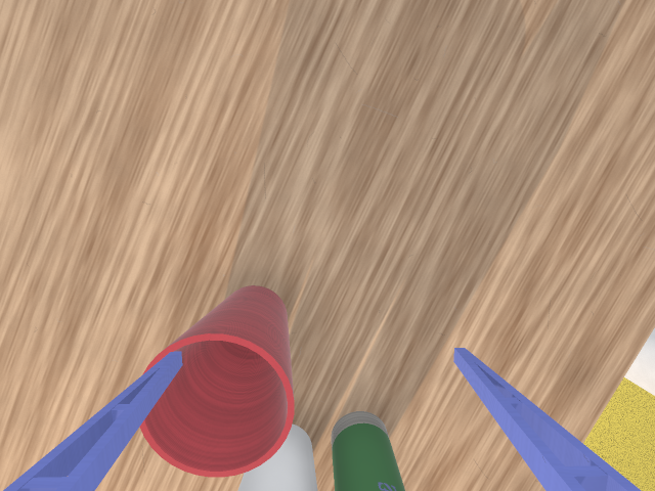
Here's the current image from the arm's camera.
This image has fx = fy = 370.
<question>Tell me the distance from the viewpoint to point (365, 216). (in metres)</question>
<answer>0.266m or so.</answer>
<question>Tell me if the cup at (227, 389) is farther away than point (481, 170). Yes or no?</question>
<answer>No</answer>
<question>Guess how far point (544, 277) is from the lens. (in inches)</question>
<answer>About 11.0in from the camera.</answer>
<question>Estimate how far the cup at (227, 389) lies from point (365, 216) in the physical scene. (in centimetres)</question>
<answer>It comes to 14.5cm.</answer>
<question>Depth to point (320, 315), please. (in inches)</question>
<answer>The depth is 10.9in.</answer>
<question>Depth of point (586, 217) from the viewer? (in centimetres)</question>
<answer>It's 27.3cm away.</answer>
